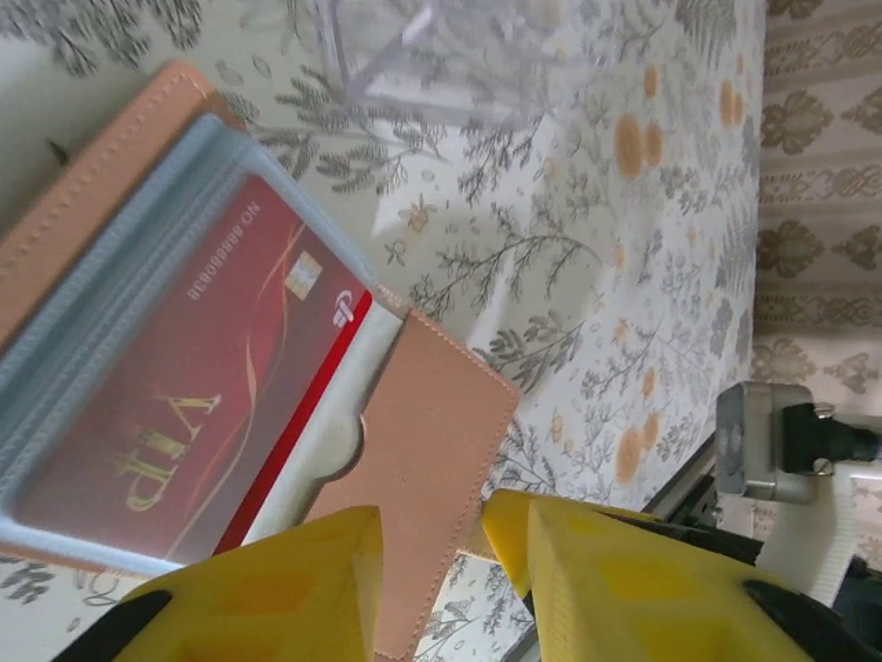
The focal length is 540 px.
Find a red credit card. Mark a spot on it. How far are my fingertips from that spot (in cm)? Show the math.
Where the fingertips would meet: at (456, 528), depth ≈ 9.4 cm
Red credit card: at (163, 469), depth ≈ 11.4 cm
Forward = object depth - fingertip depth = 11.4 - 9.4 = 2.0 cm
Right of the fingertips ≈ -6.2 cm
Down from the fingertips ≈ -0.5 cm
Straight-line distance = √(forward² + right² + down²) = √(2.0² + (-6.2)² + (-0.5)²) = 6.5 cm
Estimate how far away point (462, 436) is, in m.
0.200
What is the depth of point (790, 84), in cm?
59.0
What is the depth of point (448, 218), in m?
0.212
